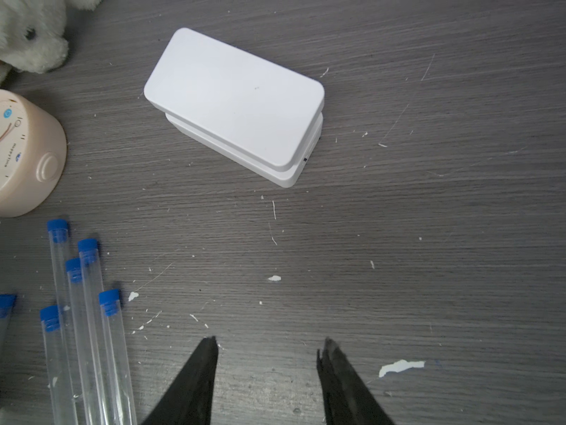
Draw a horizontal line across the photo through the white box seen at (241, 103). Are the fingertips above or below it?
Below
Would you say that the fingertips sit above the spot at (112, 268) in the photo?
No
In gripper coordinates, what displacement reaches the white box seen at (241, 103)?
Left: 0.027 m, up: 0.077 m and forward: 0.130 m
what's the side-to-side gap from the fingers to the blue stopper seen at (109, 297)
Left: 0.152 m
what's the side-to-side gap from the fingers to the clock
Left: 0.276 m
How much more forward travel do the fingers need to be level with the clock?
0.182 m
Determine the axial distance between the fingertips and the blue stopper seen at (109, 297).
0.098 m
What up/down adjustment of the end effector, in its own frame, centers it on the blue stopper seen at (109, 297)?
Down: 0.071 m
